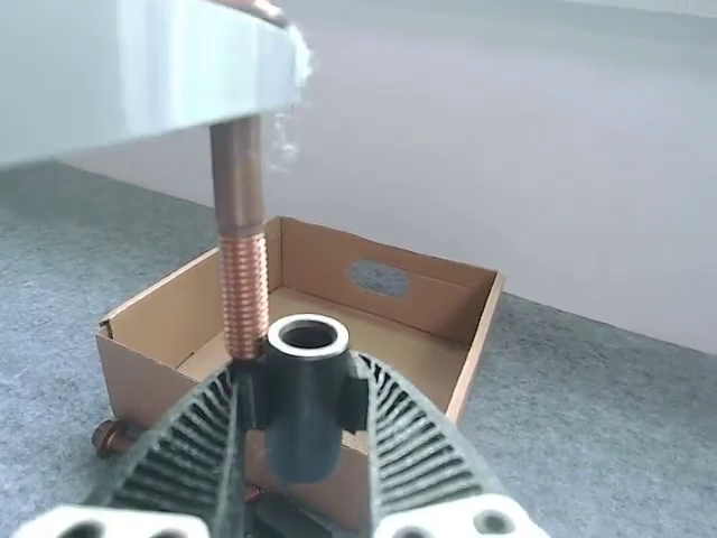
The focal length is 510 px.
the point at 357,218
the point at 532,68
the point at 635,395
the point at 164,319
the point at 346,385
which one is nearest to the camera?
the point at 346,385

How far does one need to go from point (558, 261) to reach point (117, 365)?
1.139 feet

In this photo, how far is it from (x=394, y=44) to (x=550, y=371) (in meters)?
0.287

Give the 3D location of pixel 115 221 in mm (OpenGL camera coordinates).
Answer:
(-244, 41, -534)

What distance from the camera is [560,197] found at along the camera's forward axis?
41.5 cm

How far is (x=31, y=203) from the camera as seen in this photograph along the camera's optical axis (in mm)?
558

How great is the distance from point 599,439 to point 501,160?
224 mm

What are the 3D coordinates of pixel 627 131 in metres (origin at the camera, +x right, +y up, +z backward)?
(0.205, 0.095, -0.377)

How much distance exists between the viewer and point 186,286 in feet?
1.051

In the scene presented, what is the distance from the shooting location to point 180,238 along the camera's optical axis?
1.675ft

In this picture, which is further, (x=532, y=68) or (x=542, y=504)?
(x=532, y=68)

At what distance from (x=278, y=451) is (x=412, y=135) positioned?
37.0 cm

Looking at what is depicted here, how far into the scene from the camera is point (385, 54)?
0.430 m

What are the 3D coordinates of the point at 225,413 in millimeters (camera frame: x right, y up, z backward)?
(-24, -30, -99)

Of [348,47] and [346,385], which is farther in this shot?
[348,47]

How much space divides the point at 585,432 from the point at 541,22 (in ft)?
0.938

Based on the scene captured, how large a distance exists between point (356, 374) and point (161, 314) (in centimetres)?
22.2

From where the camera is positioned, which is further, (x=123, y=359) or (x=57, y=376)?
(x=57, y=376)

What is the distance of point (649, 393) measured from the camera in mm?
357

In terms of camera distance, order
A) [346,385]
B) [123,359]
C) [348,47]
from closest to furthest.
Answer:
[346,385] < [123,359] < [348,47]

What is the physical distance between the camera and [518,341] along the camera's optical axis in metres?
0.400

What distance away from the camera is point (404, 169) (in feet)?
1.518

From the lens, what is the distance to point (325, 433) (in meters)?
0.116
